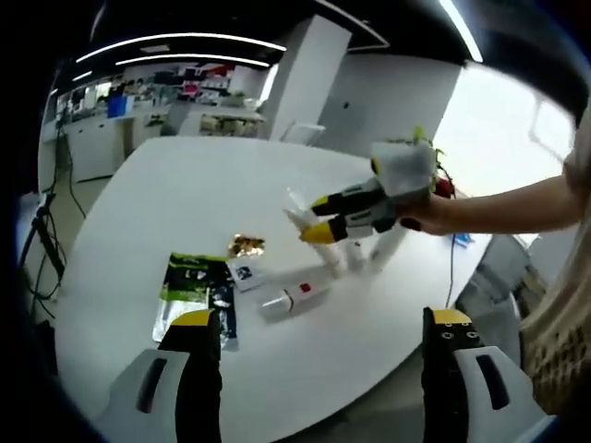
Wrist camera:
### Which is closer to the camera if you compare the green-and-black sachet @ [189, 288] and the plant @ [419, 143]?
the plant

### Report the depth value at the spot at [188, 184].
443 millimetres

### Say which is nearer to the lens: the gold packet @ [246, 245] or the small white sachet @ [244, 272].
the small white sachet

